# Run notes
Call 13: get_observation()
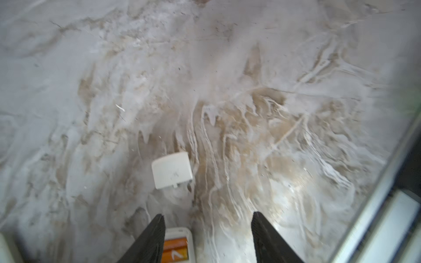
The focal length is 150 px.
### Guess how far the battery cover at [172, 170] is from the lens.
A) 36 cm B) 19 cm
B) 19 cm

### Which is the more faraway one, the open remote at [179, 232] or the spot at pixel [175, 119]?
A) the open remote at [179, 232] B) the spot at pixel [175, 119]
B) the spot at pixel [175, 119]

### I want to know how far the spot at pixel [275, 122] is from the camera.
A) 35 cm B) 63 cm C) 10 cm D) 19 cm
D) 19 cm

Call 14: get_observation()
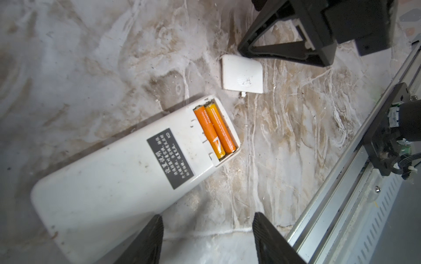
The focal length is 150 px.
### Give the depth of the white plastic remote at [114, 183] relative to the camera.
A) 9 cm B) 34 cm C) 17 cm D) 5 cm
A) 9 cm

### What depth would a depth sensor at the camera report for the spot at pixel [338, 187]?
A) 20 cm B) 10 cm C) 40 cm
A) 20 cm

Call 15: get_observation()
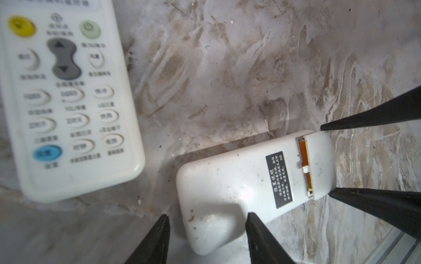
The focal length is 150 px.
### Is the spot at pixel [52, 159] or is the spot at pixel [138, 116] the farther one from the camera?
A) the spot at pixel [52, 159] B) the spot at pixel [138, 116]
B) the spot at pixel [138, 116]

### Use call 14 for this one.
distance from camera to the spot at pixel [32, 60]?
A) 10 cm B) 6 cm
A) 10 cm

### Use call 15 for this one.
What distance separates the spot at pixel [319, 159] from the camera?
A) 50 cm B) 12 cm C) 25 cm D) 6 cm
B) 12 cm

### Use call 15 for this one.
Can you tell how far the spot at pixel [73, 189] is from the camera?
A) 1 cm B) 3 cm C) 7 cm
C) 7 cm

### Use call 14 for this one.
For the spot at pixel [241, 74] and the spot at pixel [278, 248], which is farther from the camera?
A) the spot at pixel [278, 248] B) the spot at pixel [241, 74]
B) the spot at pixel [241, 74]

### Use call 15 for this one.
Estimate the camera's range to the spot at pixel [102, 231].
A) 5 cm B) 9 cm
B) 9 cm

